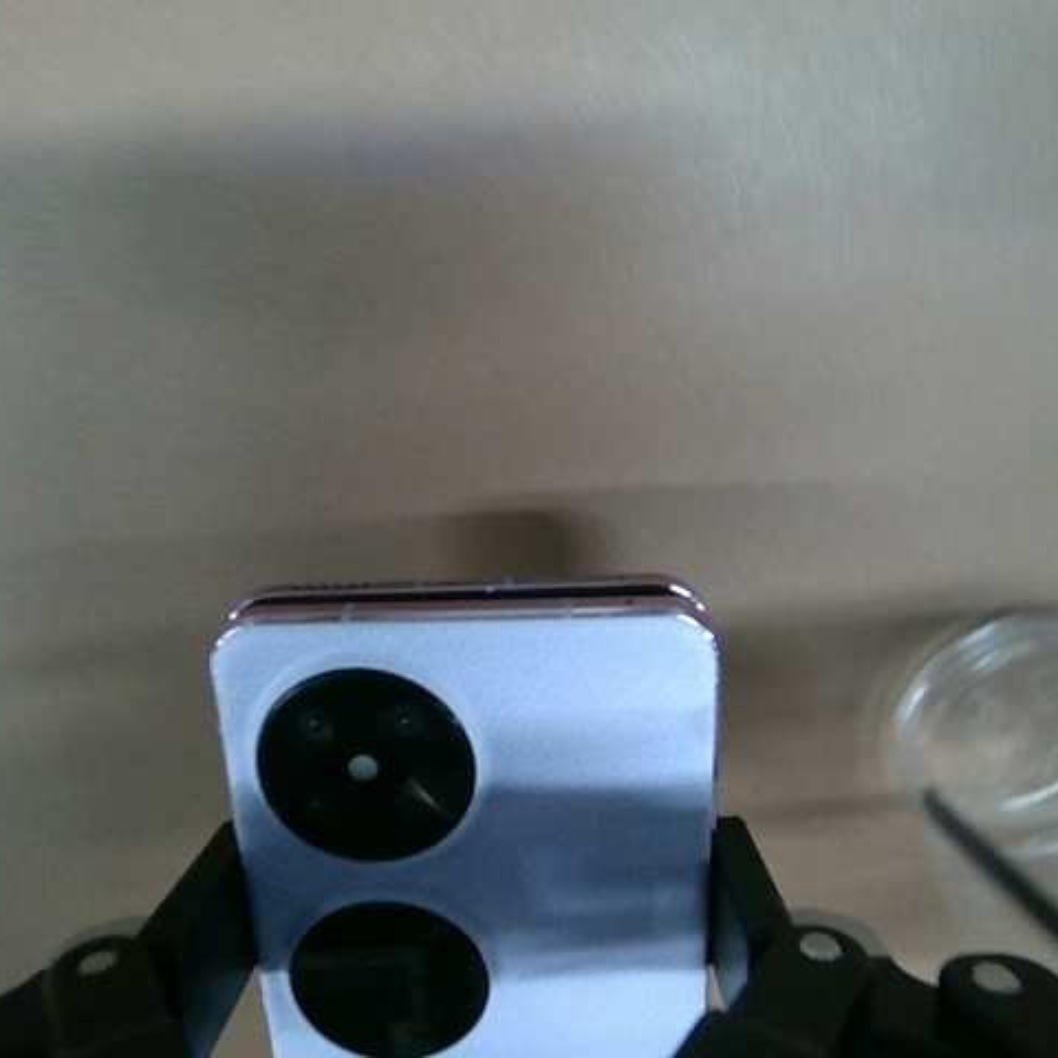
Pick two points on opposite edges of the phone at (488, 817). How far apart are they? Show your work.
Physical size: about 7.5 cm
Opposite edges: (234, 817), (713, 817)
Apparent size = 713 - 234 = 479 px
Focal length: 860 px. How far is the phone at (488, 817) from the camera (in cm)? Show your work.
Distance from the camera = focal length * physical size / apparent size = 860 * 7.5 / 479 = 13.5 cm
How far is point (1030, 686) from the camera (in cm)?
18.5
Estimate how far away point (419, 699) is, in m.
0.127
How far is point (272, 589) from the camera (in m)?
0.137
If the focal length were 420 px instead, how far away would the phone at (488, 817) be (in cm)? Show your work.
Distance from the camera = focal length * physical size / apparent size = 420 * 7.5 / 479 = 6.6 cm
